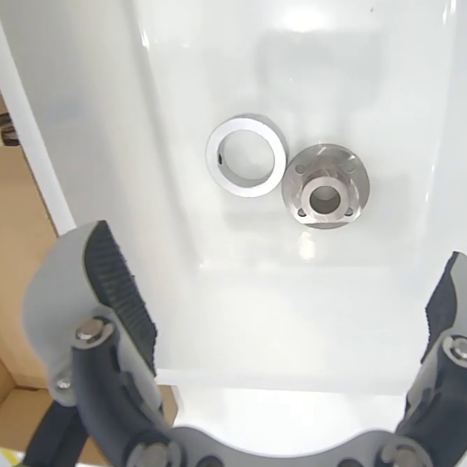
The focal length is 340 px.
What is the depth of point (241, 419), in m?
0.366
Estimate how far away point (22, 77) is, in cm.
12.1
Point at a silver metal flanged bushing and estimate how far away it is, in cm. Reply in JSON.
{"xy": [326, 180], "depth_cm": 19.6}
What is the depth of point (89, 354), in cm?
7.4
